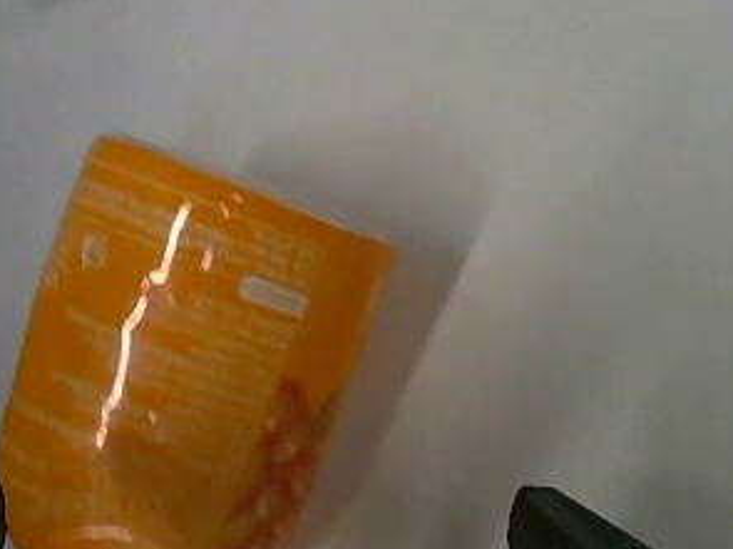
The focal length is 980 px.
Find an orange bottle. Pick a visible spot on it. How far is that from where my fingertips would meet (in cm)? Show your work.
Where the fingertips would meet: pixel (250, 508), depth ≈ 14.9 cm
Orange bottle: pixel (204, 309), depth ≈ 16.7 cm
Forward = object depth − fingertip depth = 16.7 − 14.9 = 1.8 cm
Right of the fingertips ≈ -0.9 cm
Down from the fingertips ≈ -3.2 cm
Distance = √(forward² + right² + down²) = √(1.8² + (-0.9)² + (-3.2)²) = 3.8 cm
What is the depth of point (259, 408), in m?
0.173
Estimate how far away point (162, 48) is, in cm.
25.4
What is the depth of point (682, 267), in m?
0.185
